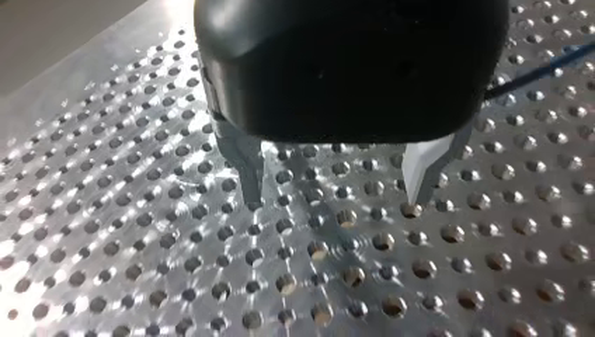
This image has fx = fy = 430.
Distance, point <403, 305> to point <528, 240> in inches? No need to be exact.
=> Looks like 2 in.
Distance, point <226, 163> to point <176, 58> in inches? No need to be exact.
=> Looks like 4 in.
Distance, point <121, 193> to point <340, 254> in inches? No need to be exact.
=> Looks like 5 in.
